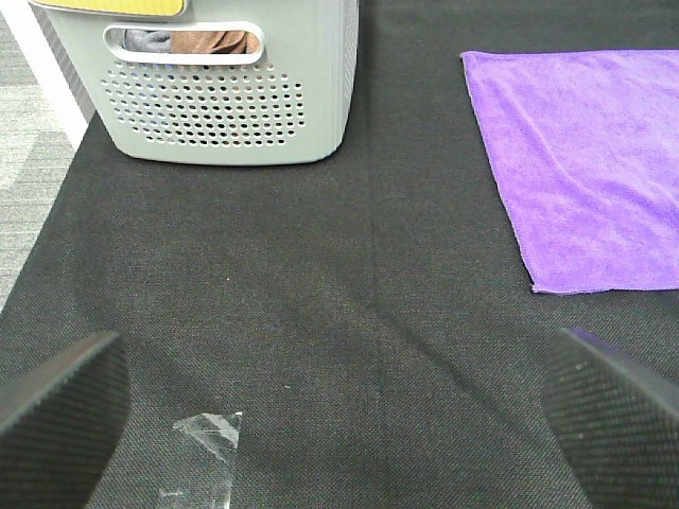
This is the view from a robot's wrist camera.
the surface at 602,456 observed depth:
3.9 inches
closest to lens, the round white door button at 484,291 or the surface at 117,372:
Not in the image
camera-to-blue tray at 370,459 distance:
No blue tray in this image
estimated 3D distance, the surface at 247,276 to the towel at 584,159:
13.3 inches
